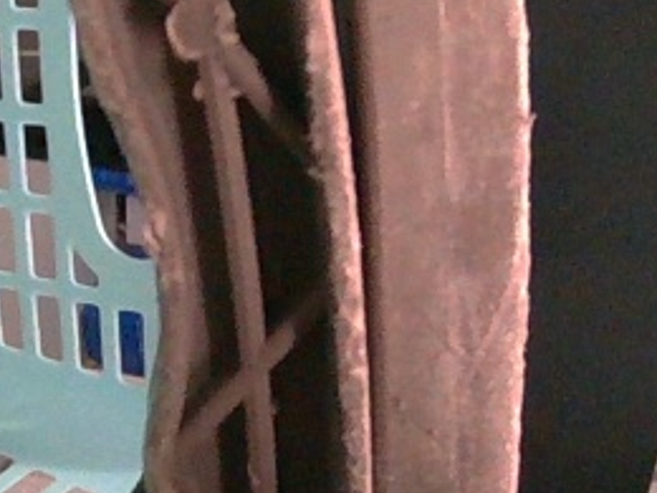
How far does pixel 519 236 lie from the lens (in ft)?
0.247

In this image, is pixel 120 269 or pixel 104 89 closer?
pixel 104 89

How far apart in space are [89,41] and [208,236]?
0.016 metres

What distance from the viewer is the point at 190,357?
72 mm

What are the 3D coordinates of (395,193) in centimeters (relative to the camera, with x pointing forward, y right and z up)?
(7.2, 0.5, 0.4)

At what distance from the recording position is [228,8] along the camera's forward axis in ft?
0.234

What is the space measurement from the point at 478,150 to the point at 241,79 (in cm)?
1.8

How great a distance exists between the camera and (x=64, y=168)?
288 mm

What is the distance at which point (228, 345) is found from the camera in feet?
0.240

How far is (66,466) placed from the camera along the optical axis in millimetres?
304

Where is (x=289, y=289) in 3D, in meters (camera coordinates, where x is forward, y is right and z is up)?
(0.074, -0.003, -0.003)

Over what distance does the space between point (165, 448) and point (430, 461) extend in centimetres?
1.9

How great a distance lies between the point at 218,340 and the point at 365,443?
0.013 m

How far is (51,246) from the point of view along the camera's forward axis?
12.14 inches

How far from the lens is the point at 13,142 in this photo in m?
0.294

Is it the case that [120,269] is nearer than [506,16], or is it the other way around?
[506,16]

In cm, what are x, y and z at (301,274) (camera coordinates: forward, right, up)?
(7.4, -0.2, -0.2)

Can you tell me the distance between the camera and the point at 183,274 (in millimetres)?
72

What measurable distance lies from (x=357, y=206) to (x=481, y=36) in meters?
0.015
